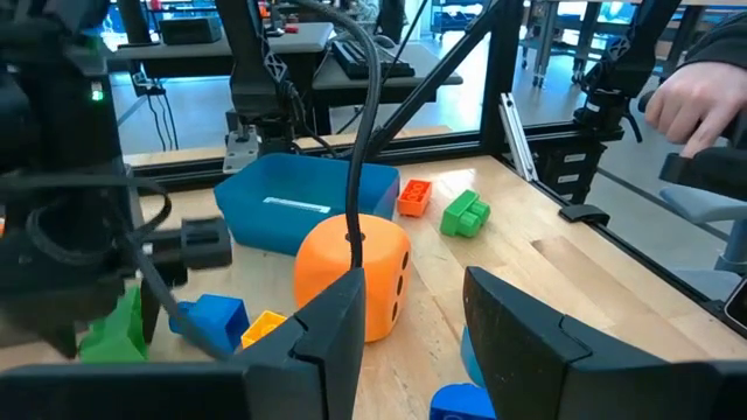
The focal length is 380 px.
On the horizontal axis of the image, the orange block at (413, 198) is positioned relative to the gripper on the right.
From the orange block at (413, 198), the spot where the blue block at (460, 403) is lies, in the camera's frame, 0.4 cm to the right, 13.6 cm down and 25.1 cm back.
the blue block at (460, 403) is the destination; in depth from the camera, the small green block at (468, 211) goes closer
With respect to the small green block at (468, 211), the fingertips show up on the left side of the frame.
Toward the blue block at (460, 403), the small green block at (468, 211) must move in the image in this vertical direction: down.
